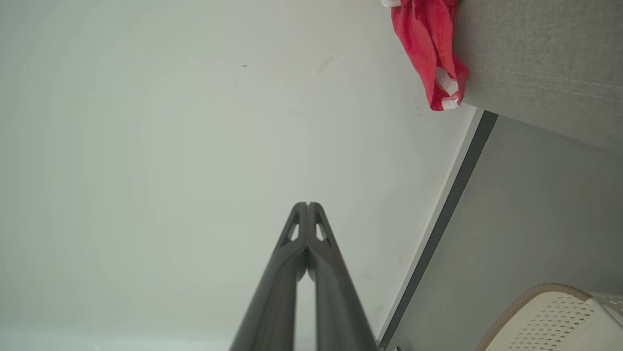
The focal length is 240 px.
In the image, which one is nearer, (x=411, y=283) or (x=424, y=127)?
(x=424, y=127)

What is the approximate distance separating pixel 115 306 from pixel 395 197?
101.5 centimetres

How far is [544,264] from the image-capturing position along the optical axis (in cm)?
42.9

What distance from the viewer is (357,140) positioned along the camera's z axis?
565 millimetres

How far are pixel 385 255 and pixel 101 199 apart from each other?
0.827 meters

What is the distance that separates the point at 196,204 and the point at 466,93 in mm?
622

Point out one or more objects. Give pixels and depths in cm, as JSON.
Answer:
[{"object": "seat", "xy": [540, 68], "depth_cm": 15.7}]

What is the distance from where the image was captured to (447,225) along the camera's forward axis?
71.2 centimetres

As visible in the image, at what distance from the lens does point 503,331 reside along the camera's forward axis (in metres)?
0.364

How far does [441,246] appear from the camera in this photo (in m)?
0.736

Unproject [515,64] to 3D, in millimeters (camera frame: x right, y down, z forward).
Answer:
(164, -104, 177)

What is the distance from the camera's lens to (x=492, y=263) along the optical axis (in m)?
0.548

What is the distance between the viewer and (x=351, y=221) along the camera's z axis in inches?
27.02

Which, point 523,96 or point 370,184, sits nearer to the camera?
point 523,96

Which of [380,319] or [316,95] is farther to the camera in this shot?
[380,319]

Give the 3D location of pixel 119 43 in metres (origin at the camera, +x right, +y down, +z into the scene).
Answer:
(-0.367, -0.294, 0.436)

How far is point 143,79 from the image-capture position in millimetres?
472

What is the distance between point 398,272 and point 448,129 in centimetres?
49.4
